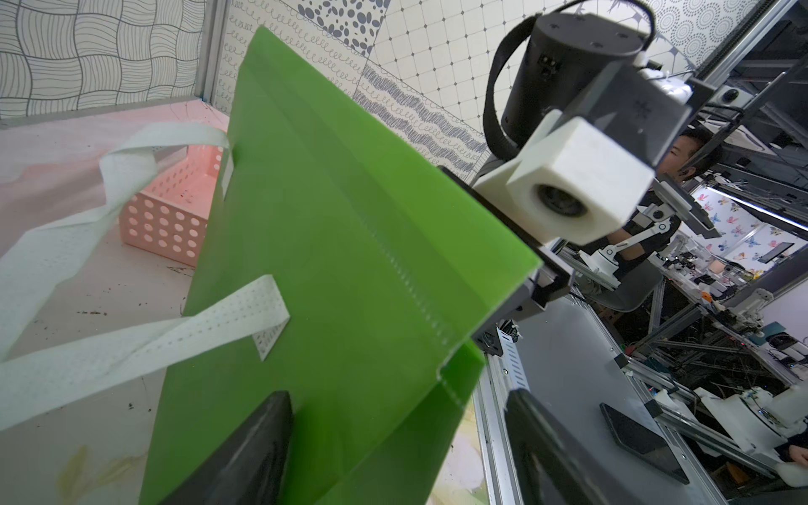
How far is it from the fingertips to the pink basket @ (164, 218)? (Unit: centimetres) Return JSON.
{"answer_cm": 33.7}
